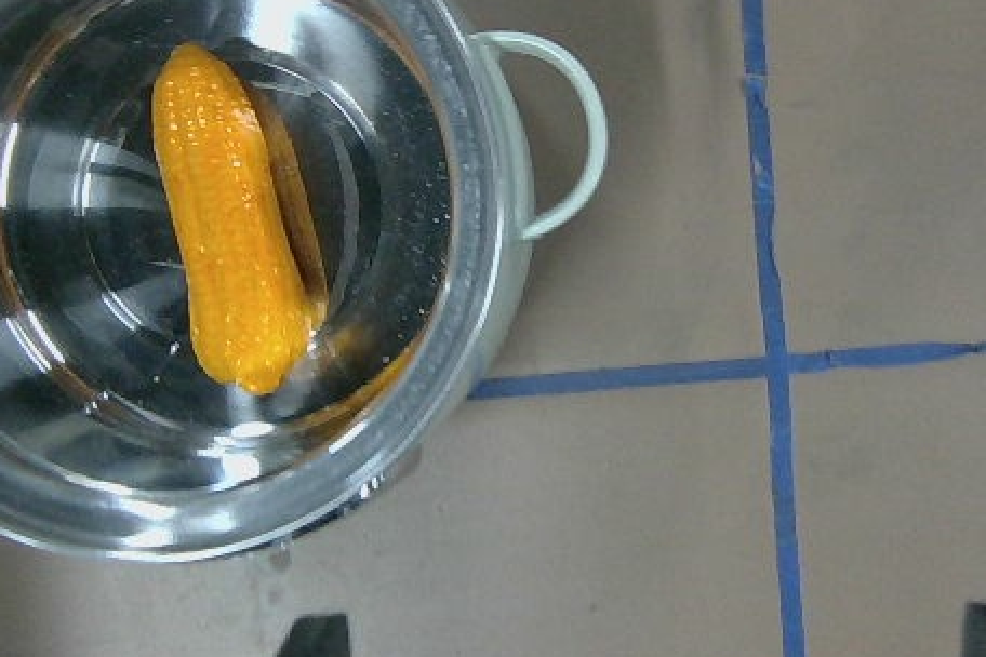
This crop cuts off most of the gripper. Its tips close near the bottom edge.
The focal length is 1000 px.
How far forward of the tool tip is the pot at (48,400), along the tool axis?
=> Moving straight along its axis, the tool tip reaches the level of the pot at (48,400) after 0.218 m.
